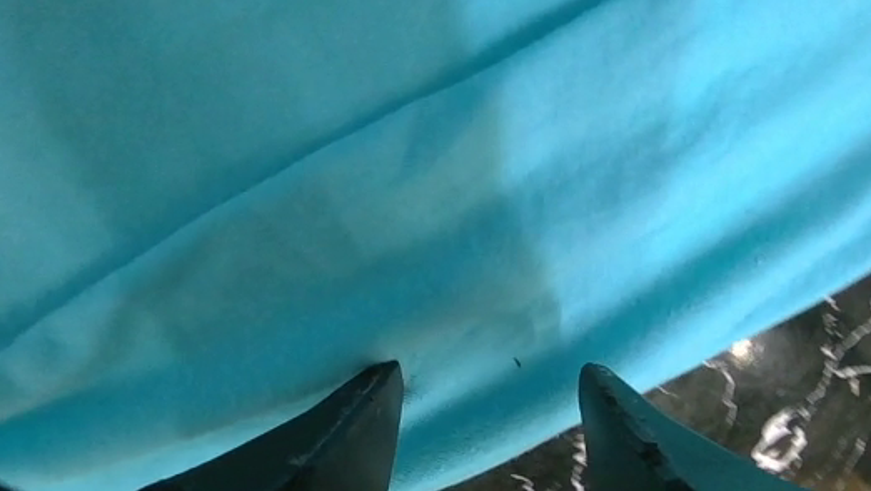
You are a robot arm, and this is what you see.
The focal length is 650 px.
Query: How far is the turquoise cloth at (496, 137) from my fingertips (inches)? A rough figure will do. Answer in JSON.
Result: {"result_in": 2}
